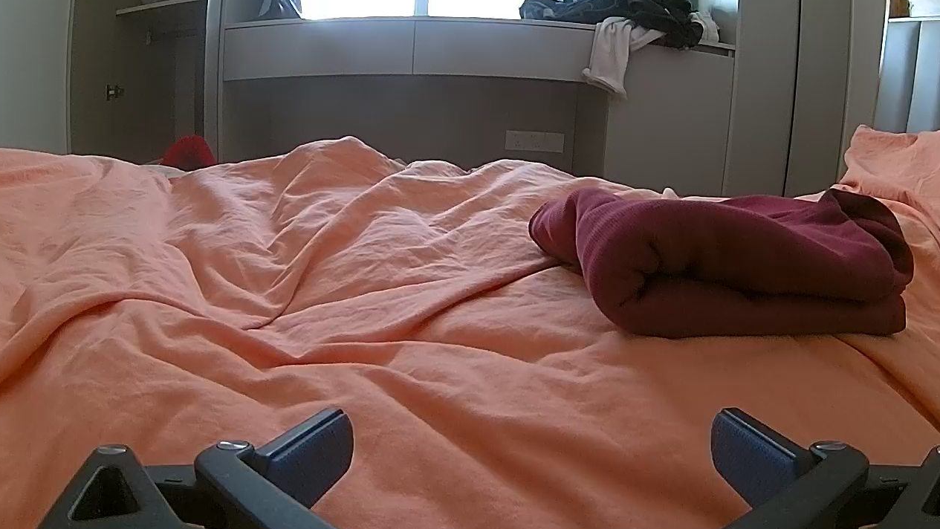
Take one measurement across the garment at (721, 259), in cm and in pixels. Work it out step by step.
Real size: about 6.9 cm
Opposite edges: (721, 199), (721, 336)
Size in pixels = 336 - 199 = 137 px
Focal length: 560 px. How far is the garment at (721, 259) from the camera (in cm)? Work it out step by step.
Distance = focal length * real size / size in pixels = 560 * 6.9 / 137 = 28.2 cm
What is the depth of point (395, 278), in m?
0.428
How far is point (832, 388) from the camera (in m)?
0.241
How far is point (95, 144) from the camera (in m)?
1.566
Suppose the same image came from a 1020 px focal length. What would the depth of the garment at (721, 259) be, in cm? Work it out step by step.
Distance = focal length * real size / size in pixels = 1020 * 6.9 / 137 = 51.4 cm
